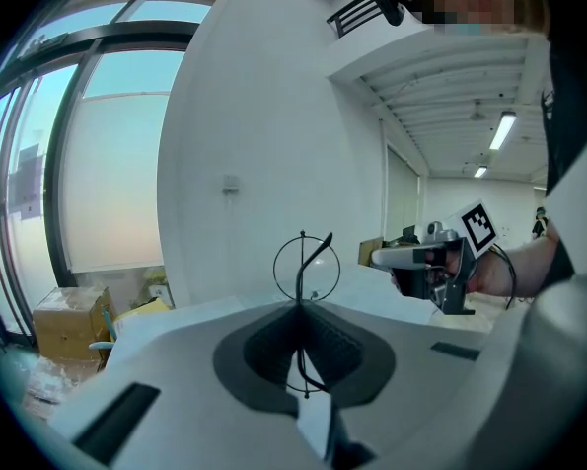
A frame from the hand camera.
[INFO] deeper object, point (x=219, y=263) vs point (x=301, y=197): Point (x=301, y=197)
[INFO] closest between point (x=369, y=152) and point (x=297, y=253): Point (x=297, y=253)
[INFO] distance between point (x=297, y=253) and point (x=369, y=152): 146.1 centimeters
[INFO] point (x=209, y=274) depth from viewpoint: 74.7 centimeters
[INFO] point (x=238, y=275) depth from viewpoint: 84.5 centimeters
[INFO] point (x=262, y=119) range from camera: 75.7 centimeters
